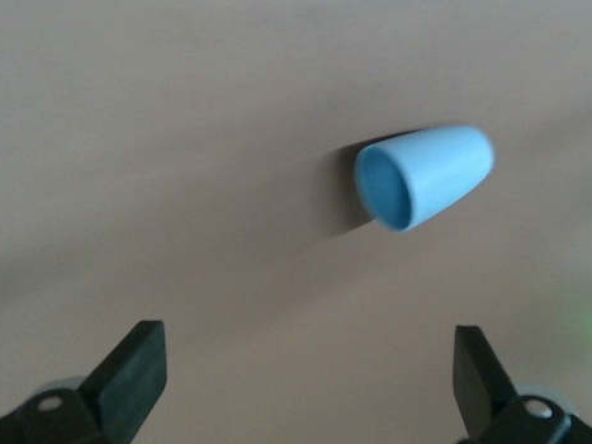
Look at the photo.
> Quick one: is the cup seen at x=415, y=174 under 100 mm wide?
Yes
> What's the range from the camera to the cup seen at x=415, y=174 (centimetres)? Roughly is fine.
38 cm
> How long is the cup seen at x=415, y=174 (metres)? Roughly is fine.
0.13 m
